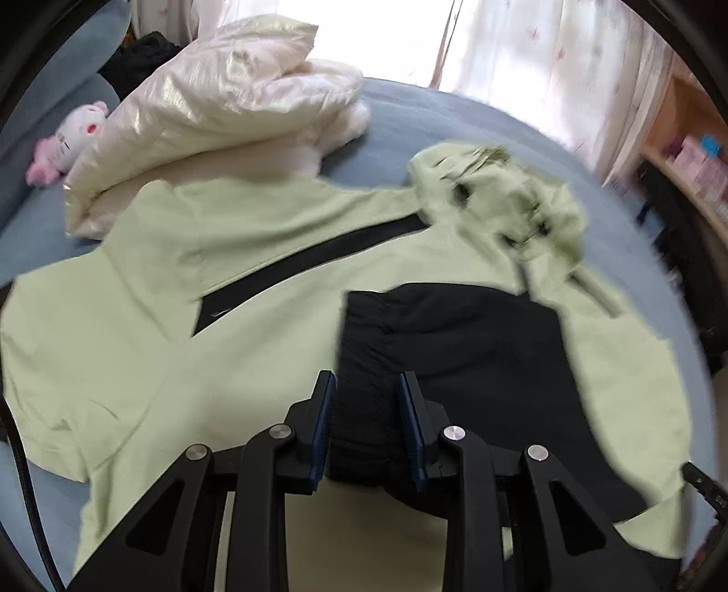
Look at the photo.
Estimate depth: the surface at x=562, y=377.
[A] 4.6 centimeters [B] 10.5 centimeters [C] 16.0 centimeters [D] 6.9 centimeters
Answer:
[C] 16.0 centimeters
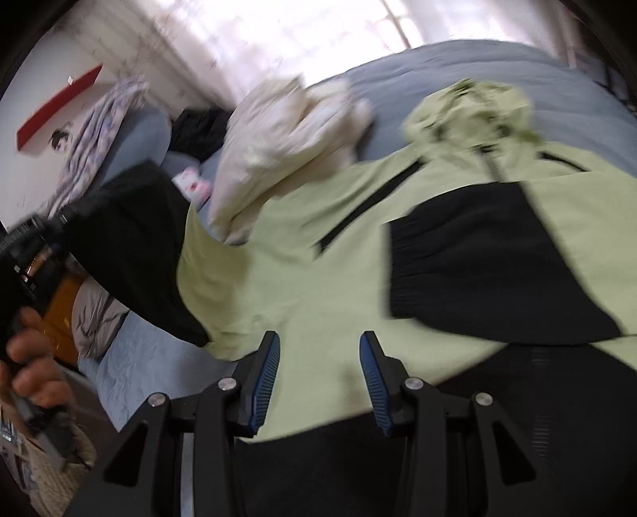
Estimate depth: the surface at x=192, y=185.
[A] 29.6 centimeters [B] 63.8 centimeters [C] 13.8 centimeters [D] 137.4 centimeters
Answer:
[B] 63.8 centimeters
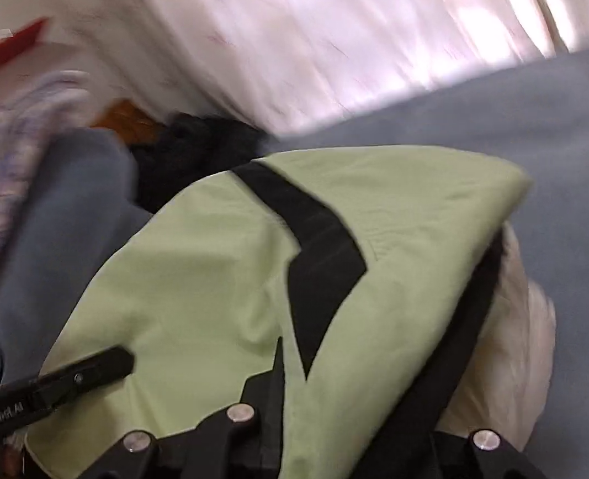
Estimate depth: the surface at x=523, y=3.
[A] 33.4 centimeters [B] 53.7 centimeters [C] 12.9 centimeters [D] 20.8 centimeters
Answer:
[B] 53.7 centimeters
